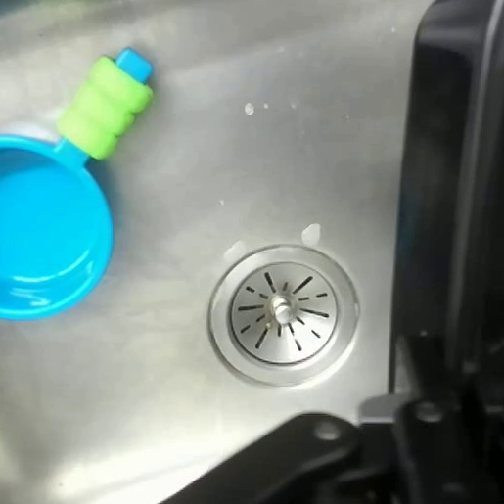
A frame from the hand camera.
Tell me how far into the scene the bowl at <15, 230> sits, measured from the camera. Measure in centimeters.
48.1 cm.
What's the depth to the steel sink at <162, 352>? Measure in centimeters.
54.5 cm.
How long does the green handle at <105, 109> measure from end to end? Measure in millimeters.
51 mm.
